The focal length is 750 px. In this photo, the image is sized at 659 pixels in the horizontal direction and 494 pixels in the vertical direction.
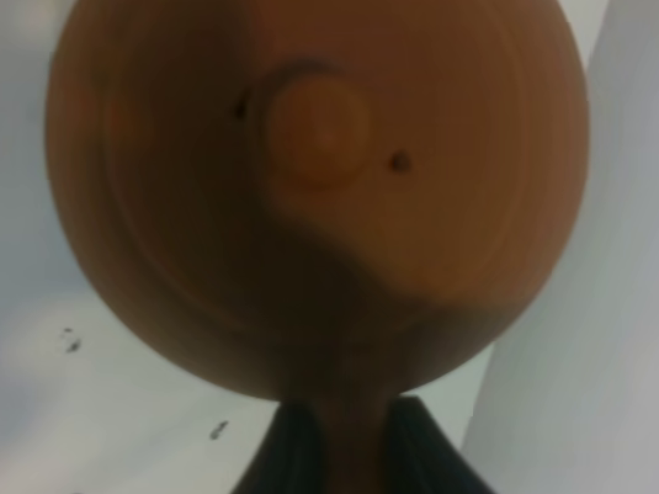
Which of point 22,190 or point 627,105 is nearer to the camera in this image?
point 22,190

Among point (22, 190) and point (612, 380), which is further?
point (612, 380)

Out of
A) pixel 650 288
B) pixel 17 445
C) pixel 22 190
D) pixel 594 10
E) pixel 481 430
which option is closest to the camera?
pixel 22 190

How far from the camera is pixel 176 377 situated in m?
0.269

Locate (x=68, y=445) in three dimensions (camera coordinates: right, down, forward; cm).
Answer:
(-8.6, 6.6, 25.0)

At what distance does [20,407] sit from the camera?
22.7 cm

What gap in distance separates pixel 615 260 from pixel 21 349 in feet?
1.055

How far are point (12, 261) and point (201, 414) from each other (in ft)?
0.375

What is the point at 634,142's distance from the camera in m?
0.394

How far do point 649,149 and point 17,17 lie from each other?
1.059ft

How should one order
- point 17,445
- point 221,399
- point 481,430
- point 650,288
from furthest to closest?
1. point 481,430
2. point 650,288
3. point 221,399
4. point 17,445

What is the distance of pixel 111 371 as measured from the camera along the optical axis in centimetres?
24.6

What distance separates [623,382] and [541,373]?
4.9cm

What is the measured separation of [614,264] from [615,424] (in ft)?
0.322

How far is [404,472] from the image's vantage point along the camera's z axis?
0.308 feet

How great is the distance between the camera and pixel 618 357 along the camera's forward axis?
1.422 feet

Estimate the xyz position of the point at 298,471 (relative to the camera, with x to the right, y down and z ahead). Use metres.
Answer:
(-0.004, 0.028, 0.093)

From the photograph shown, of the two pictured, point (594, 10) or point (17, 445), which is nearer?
point (17, 445)

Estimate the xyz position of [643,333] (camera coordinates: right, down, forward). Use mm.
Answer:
(173, 48, 421)

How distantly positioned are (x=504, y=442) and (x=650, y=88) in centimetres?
24.4

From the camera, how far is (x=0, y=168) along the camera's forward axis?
0.184m

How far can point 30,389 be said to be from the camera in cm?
22.6

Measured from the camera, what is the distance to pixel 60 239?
0.679 ft
